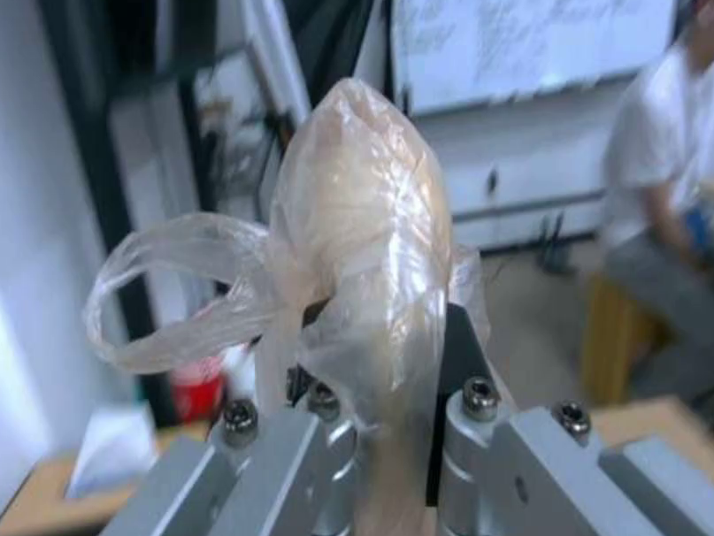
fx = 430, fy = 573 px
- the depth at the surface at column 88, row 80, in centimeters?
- It's 53.6 cm away.
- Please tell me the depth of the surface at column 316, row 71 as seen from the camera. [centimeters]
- It's about 99.8 cm away.
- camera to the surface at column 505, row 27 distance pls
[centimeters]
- About 211.4 cm from the camera.
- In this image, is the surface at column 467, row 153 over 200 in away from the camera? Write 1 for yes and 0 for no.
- 0
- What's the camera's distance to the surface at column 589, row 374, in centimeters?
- Its depth is about 173.6 cm.
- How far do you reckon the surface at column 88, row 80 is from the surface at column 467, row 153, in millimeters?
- ~2223 mm
